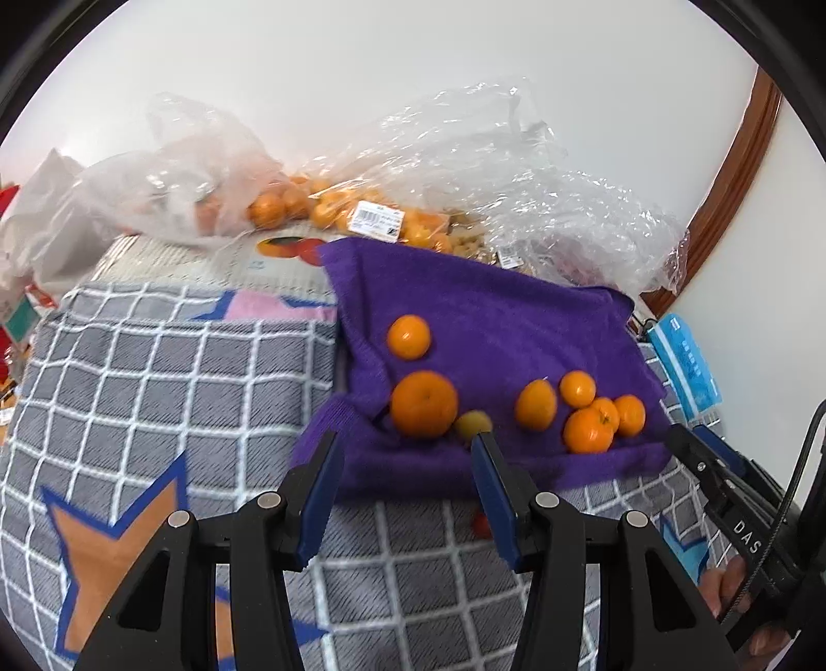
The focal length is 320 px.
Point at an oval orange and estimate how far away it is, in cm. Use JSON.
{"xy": [536, 408], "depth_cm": 21.2}
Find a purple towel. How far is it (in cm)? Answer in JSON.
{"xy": [480, 310], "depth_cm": 30.3}
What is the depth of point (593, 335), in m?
0.320
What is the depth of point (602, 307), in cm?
33.4
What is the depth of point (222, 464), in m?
0.154
